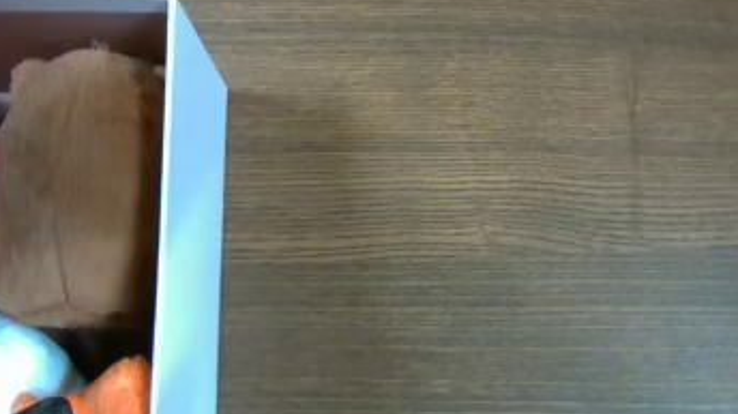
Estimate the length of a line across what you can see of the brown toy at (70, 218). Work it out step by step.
Actual span ≈ 10.0 cm
Opposite edges: (65, 327), (79, 51)
Apparent span = sqrt((79 - 65)^2 + (327 - 51)^2) = 276 px
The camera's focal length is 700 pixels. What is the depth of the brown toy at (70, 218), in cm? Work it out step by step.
Depth = focal length * actual span / apparent span = 700 * 10.0 / 276 = 25.4 cm
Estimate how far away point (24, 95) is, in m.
0.24
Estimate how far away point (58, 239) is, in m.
0.23
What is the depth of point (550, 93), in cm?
34.2
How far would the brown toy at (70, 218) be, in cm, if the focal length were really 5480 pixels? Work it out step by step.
Depth = focal length * actual span / apparent span = 5480 * 10.0 / 276 = 198.6 cm
